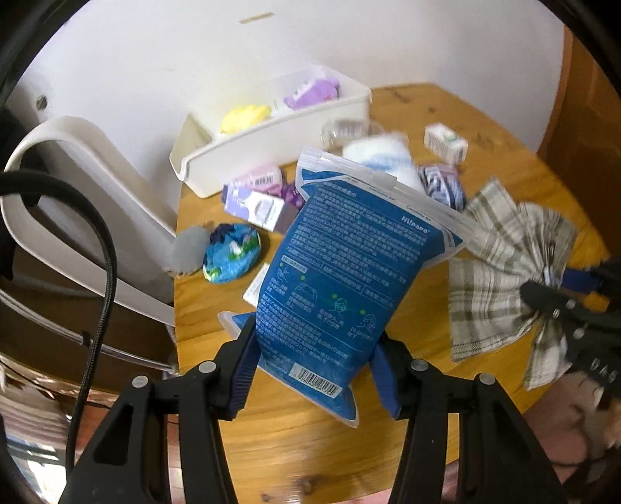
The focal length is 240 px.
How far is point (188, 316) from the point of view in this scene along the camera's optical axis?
250 mm

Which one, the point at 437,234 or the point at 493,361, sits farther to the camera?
the point at 493,361

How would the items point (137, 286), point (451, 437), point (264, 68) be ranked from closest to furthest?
point (451, 437), point (264, 68), point (137, 286)

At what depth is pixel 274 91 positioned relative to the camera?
460mm

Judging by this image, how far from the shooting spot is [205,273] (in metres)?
0.251

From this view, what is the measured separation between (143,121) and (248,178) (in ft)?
1.241

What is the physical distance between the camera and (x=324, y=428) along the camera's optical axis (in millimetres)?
169

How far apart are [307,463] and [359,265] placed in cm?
18.6

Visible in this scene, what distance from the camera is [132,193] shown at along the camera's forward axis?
0.277 metres

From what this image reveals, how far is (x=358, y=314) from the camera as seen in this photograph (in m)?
0.095

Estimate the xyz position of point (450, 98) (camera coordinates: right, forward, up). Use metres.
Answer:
(0.354, 0.410, 0.406)

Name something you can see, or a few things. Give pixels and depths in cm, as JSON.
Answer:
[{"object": "wooden table", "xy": [388, 442], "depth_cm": 15.1}, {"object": "white bin", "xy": [271, 144], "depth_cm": 30.8}, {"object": "blue pouch", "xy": [349, 279], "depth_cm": 9.7}]

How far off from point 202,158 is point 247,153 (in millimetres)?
64

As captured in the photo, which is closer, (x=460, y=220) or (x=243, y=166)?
(x=460, y=220)

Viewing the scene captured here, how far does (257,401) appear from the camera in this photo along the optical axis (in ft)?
0.627

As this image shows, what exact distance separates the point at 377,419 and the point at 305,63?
25.37 inches

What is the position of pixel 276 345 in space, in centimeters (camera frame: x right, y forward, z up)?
(-1.4, 10.2, -3.8)

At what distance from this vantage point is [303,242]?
0.104m
